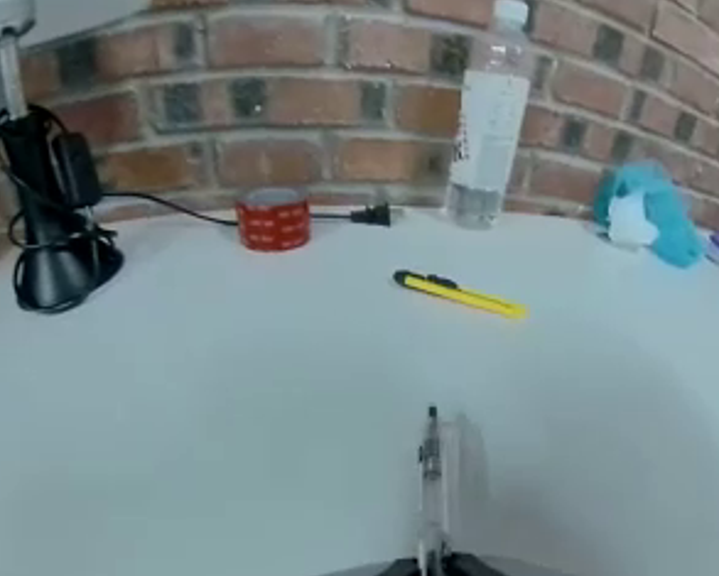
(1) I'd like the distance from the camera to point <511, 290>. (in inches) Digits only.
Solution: 11.2
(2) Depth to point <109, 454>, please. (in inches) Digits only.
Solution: 6.1
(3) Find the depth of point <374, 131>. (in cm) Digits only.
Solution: 39.5
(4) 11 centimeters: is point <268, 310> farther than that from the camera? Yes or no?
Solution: Yes
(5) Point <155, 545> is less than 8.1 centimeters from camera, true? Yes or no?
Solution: No
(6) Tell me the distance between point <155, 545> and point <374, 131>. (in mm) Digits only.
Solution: 393
